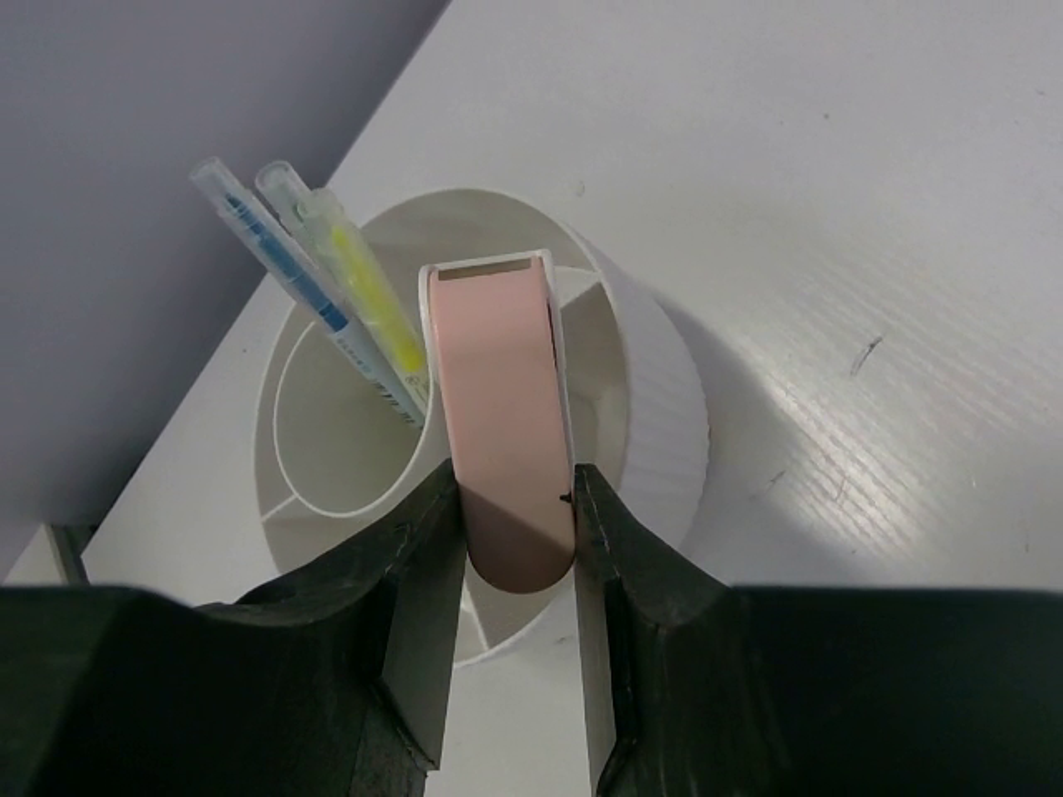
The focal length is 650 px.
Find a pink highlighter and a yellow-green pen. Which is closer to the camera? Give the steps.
Pink highlighter: at (492, 311), depth ≈ 12.0 cm
Yellow-green pen: at (349, 258), depth ≈ 16.1 cm
Compare the depths: 12.0 < 16.1
Closer: pink highlighter
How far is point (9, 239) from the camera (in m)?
0.351
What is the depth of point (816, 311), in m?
0.233
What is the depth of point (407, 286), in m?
0.244
